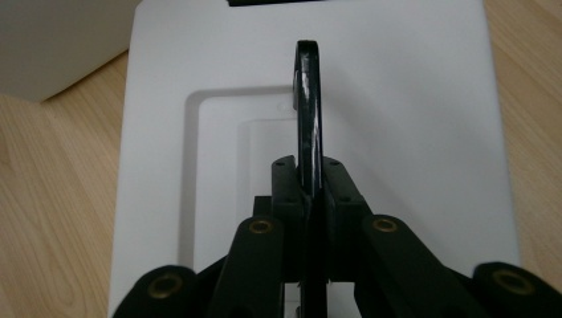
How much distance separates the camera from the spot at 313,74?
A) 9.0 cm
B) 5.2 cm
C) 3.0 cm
A) 9.0 cm
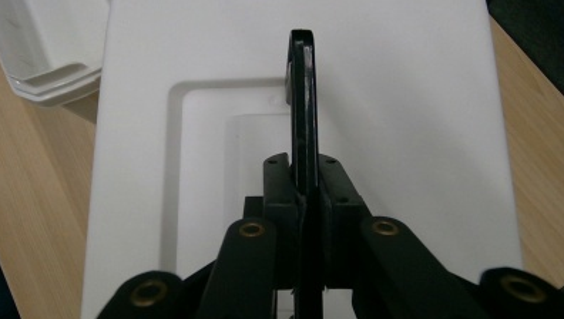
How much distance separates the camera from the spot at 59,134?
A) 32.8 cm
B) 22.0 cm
A) 32.8 cm
